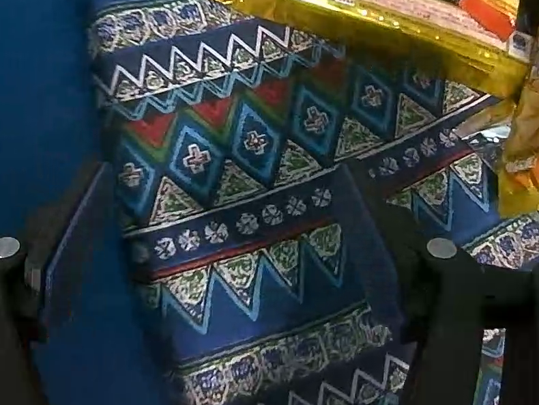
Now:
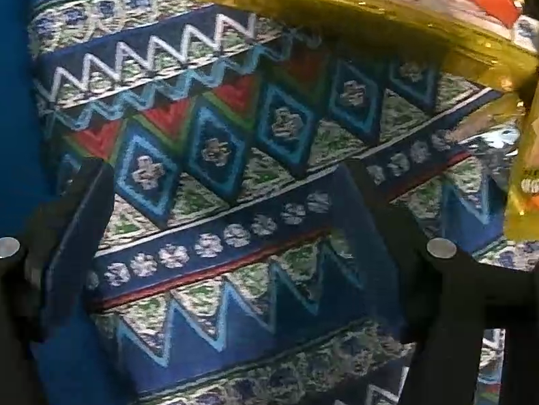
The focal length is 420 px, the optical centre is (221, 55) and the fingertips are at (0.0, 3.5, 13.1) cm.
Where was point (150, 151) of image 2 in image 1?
[198, 140]
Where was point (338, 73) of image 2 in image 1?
[359, 79]
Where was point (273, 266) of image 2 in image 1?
[303, 242]
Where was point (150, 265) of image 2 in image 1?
[194, 240]
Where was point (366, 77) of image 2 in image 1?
[382, 83]
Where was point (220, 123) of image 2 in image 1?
[259, 118]
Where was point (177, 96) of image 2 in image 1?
[222, 94]
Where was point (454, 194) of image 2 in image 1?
[458, 184]
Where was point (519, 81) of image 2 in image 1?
[513, 87]
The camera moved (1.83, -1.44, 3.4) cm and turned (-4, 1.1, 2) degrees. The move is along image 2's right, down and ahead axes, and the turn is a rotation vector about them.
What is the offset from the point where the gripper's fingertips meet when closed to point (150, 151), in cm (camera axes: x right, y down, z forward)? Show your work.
Same point in image 1: (198, 140)
Lens distortion: small
With the camera's turn undone = (198, 140) rotated by (4, -1.1, -2) degrees = (193, 111)
Shift in x = 193 - 150 = 43 px
Pixels from centre = 193 - 221 = -28 px
Depth = (focal length · move right - pixels from centre · move ahead) / shift = (420 · 1.83 - (-28) · 3.4) / 43 = (768.6 - (-95.2)) / 43 = 863.8 / 43 = 20.1 cm
Right of the camera = (x - centre x) · depth / focal length = (150 - 221) · 20.1 / 420 = -3.4 cm
Down from the camera = (y - centre y) · depth / focal length = (151 - 55) · 20.1 / 420 = 4.6 cm
Offset = (right, down, depth) - fingertips = (-3.4, 4.6, 20.1) - (0.0, 3.5, 13.1) = (-3.4, 1.1, 7.0) cm
If I closed now, would that point be between the fingertips? no
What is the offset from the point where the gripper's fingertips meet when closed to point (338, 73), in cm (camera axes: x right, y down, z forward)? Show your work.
Same point in image 1: (359, 79)
Lens distortion: small
With the camera's turn undone = (359, 79) rotated by (4, -1.1, -2) degrees = (350, 45)
Shift in y = 45 - 73 = -28 px
Pixels from centre = 45 - 55 = -10 px
Depth = (focal length · move down - pixels from centre · move ahead) / shift = (420 · (-1.44) - (-10) · 3.4) / (-28) = (-604.8 - (-34)) / (-28) = -570.8 / (-28) = 20.4 cm
Right of the camera = (x - centre x) · depth / focal length = (338 - 221) · 20.4 / 420 = 5.7 cm
Down from the camera = (y - centre y) · depth / focal length = (73 - 55) · 20.4 / 420 = 0.9 cm
Offset = (right, down, depth) - fingertips = (5.7, 0.9, 20.4) - (0.0, 3.5, 13.1) = (5.7, -2.6, 7.3) cm
If I closed now, would that point be between the fingertips? no
